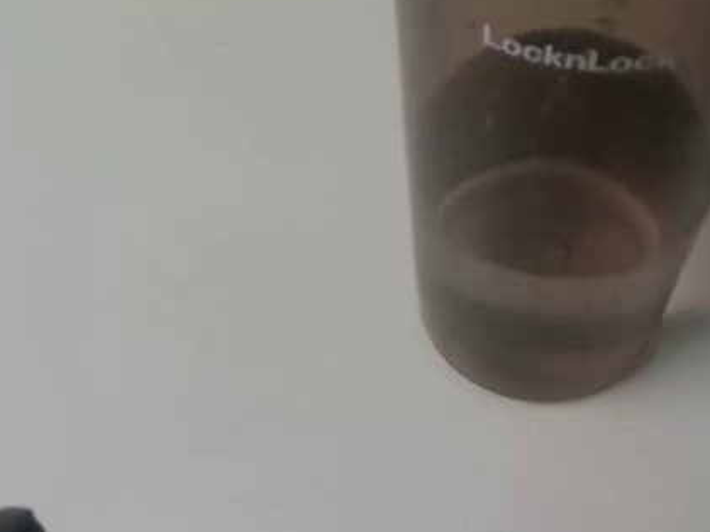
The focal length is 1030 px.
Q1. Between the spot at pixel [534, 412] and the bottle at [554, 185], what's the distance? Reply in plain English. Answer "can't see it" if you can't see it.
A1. Close to 9.2 centimeters.

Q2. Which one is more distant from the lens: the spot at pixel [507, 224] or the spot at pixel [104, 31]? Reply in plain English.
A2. I think the spot at pixel [104, 31].

